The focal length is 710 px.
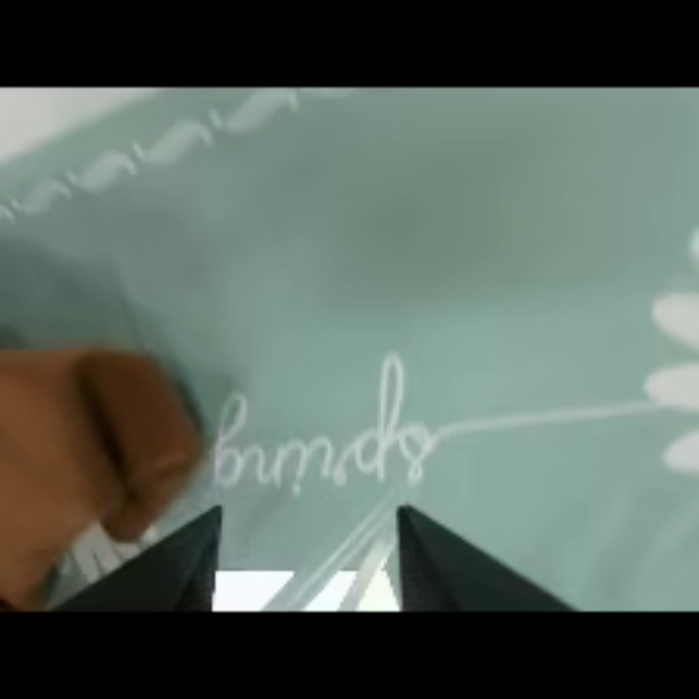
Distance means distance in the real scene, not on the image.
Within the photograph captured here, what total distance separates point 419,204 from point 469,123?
0.085 feet

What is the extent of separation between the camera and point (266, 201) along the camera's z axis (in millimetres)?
238

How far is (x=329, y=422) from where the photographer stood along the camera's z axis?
0.254 meters

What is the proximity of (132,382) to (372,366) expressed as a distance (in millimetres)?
88

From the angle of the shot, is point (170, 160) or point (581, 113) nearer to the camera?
point (581, 113)

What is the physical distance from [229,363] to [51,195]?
0.102 metres

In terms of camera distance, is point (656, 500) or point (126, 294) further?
point (126, 294)

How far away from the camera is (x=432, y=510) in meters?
0.244

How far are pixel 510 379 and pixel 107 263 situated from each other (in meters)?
0.163

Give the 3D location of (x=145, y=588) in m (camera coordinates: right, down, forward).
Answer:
(-0.031, 0.039, 0.138)

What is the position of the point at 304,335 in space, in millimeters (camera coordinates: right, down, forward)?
(0, -18, 247)

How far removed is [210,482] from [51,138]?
14.9 centimetres

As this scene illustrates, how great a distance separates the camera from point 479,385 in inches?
8.65

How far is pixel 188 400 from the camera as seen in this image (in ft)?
0.937

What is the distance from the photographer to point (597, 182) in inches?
7.36

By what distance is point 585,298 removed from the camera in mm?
197

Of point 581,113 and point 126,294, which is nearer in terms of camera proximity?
point 581,113

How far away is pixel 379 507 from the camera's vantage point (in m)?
0.254

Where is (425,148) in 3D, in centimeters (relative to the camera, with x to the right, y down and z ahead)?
(3.5, -6.9, 20.7)

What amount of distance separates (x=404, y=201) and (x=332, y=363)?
6.0 cm

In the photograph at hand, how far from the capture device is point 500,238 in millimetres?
203
